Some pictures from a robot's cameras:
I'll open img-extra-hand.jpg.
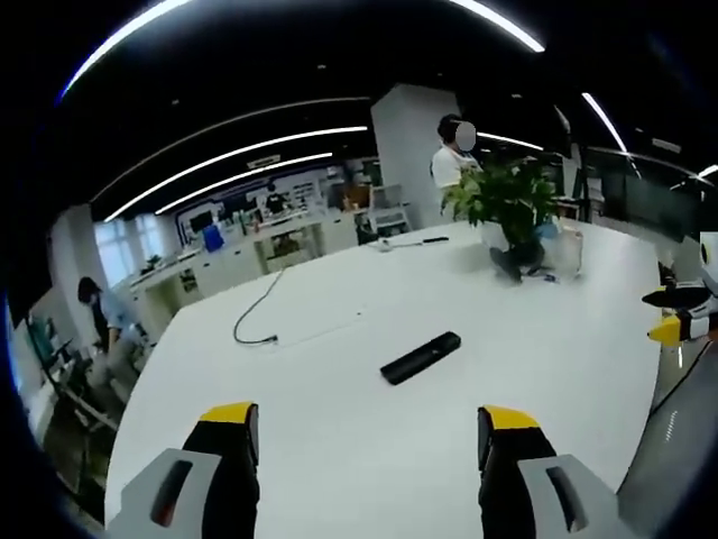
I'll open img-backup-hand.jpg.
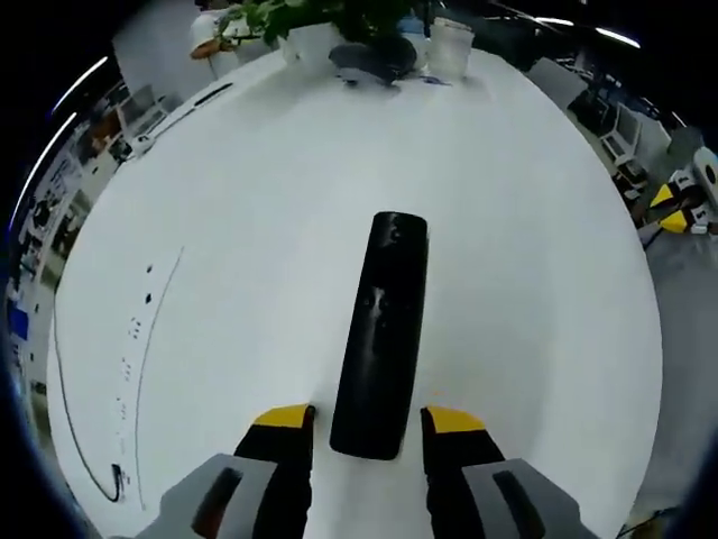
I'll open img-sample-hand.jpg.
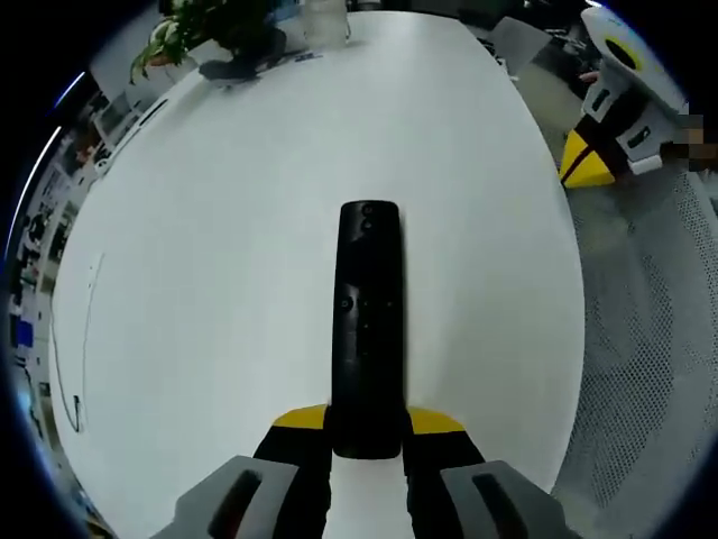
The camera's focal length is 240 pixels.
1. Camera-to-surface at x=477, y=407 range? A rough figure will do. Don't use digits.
twelve centimetres
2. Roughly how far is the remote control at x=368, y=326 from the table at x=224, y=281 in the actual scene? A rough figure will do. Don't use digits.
eleven centimetres
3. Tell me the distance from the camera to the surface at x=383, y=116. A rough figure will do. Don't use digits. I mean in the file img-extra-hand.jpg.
two hundred ninety-four centimetres
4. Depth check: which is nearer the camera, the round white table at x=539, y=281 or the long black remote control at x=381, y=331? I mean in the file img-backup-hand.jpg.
the long black remote control
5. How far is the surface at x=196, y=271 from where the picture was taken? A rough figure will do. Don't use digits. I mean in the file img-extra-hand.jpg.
two hundred six centimetres
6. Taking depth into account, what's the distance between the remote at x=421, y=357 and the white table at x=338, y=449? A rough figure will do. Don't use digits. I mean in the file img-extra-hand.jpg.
nineteen centimetres
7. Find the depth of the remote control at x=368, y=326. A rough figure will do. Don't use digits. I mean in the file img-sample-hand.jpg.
twelve centimetres
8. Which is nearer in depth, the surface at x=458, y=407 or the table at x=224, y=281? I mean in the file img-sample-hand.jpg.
the surface at x=458, y=407
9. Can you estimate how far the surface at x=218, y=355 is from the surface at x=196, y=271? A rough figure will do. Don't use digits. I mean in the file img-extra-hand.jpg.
two hundred twenty-one centimetres
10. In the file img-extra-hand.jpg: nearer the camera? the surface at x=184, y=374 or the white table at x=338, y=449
the white table at x=338, y=449
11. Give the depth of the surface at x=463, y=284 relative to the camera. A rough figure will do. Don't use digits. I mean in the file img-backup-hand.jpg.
fifteen centimetres
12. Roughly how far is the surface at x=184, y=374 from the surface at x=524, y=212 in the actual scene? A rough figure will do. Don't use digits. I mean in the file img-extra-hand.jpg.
ninety-nine centimetres
